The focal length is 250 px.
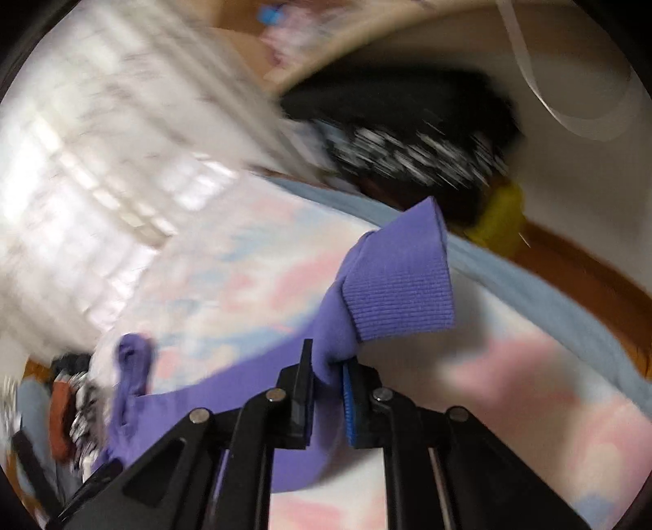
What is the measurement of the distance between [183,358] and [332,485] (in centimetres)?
36.9

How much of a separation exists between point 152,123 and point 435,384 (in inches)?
54.12

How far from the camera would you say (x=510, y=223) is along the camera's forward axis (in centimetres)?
55.7

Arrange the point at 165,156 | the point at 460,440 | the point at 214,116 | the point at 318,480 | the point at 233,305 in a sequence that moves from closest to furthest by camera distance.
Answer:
the point at 460,440
the point at 318,480
the point at 233,305
the point at 214,116
the point at 165,156

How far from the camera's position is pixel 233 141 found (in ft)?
3.001

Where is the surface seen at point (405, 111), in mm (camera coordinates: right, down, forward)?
(181, -392, 458)

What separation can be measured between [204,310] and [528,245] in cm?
94.4

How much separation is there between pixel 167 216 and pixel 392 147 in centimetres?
112.9

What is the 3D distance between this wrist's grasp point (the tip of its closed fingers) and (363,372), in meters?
0.037

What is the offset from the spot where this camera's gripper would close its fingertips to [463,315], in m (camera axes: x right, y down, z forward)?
(0.106, -0.009, 0.045)

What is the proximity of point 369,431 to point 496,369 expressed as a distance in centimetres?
12.9

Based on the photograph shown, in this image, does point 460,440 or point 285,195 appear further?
point 285,195

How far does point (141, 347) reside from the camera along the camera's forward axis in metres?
0.474

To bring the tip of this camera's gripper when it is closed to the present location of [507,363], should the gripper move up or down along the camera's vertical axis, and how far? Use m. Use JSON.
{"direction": "down", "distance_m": 0.021}

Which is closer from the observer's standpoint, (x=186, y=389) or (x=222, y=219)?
(x=186, y=389)

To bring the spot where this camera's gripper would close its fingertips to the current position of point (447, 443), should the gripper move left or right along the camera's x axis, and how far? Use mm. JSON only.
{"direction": "right", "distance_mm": 35}

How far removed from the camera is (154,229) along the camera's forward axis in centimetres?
107.1

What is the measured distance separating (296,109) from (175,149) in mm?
654

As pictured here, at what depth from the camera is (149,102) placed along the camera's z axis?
0.688m

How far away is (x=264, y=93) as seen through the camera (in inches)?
34.11

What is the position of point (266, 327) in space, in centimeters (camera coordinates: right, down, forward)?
(-7.8, 5.9, 30.8)

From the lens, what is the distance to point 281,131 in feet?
3.139

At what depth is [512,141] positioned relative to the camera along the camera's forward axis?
0.444 m

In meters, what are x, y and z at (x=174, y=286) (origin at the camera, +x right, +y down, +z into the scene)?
(-0.444, 0.016, 0.628)

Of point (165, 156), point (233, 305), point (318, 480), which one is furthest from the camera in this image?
point (165, 156)

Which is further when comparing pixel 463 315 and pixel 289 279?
pixel 289 279

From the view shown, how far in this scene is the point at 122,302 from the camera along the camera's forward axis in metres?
1.138
